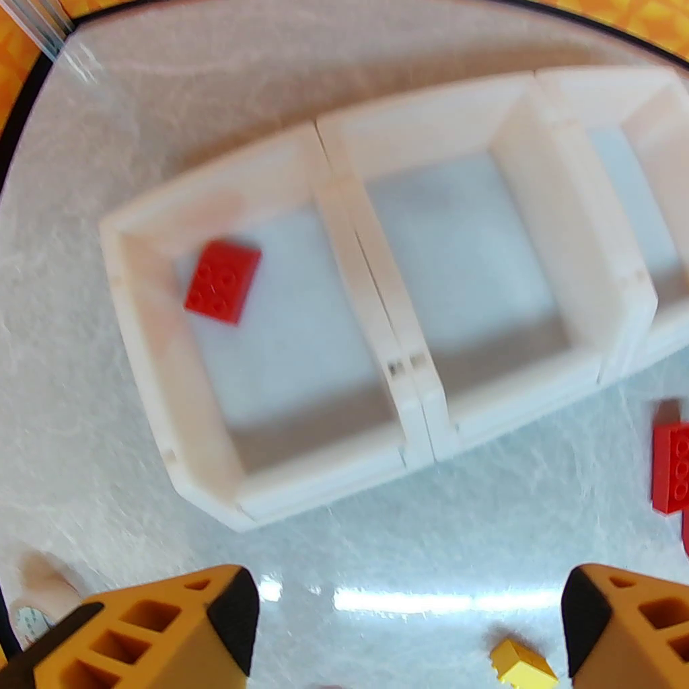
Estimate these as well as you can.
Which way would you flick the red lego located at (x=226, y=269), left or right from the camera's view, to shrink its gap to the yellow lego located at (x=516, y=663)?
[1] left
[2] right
2

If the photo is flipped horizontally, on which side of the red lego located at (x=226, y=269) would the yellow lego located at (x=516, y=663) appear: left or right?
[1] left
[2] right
1

